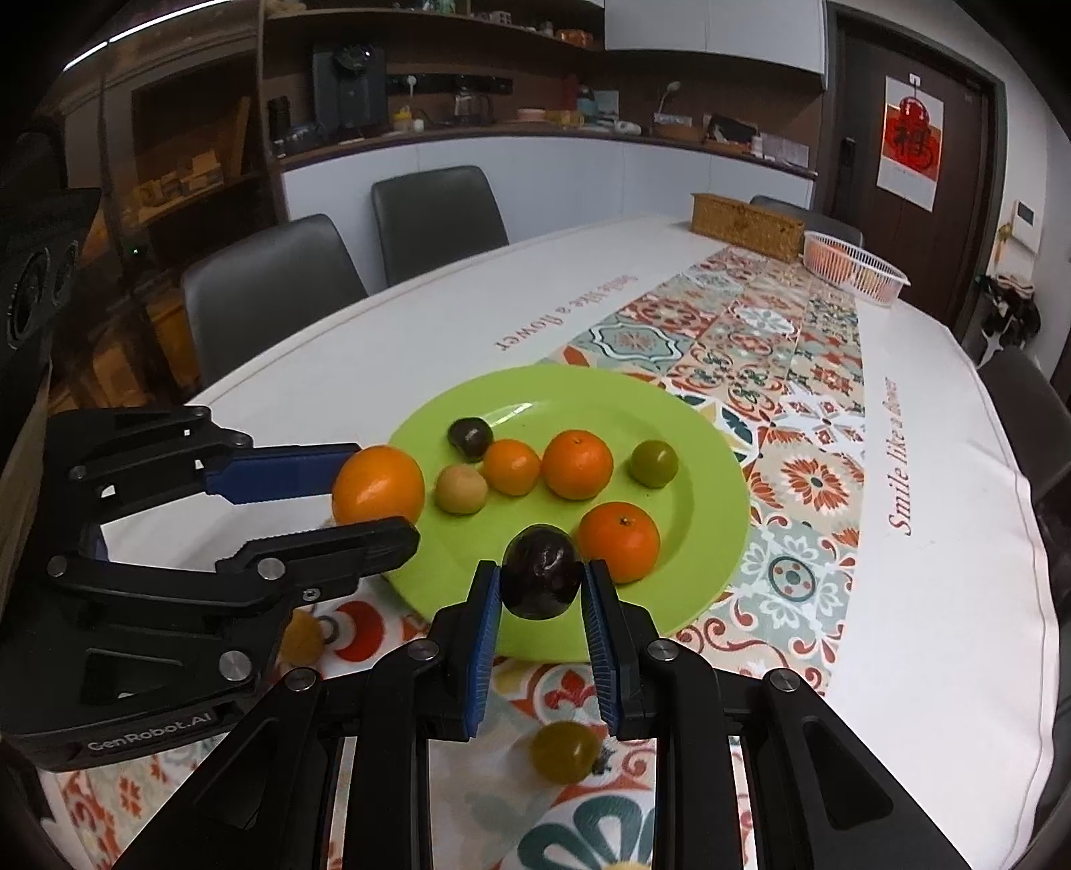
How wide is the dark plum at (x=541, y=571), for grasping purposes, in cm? 2.3 centimetres
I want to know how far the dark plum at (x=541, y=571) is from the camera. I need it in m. 0.111 metres
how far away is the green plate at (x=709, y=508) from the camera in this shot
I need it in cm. 21.5 centimetres
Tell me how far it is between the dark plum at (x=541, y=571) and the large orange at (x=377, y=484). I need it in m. 0.056 metres
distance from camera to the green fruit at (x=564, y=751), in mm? 124 millimetres
